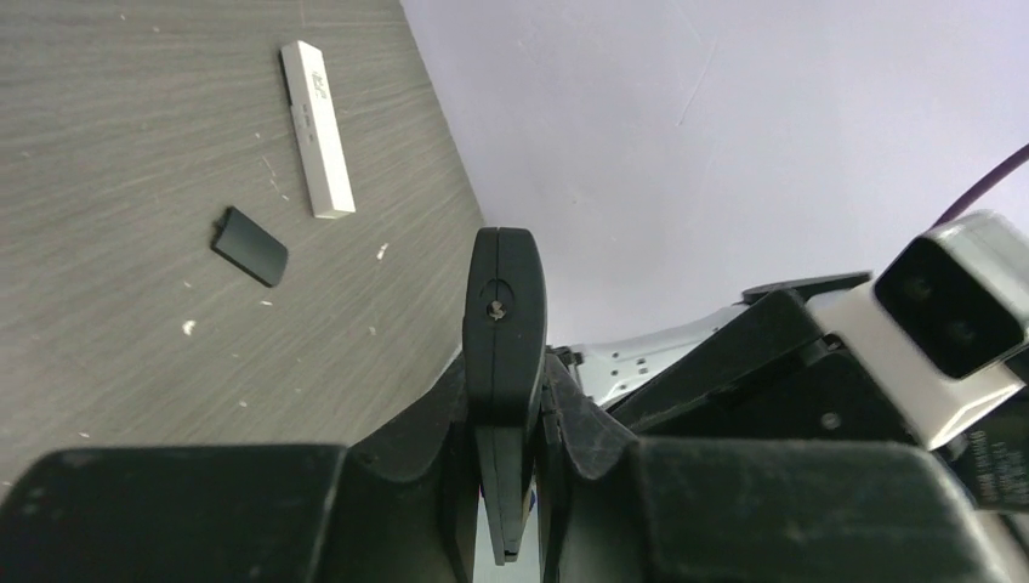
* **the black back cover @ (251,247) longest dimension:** 0.059 m
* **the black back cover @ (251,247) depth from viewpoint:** 0.381 m
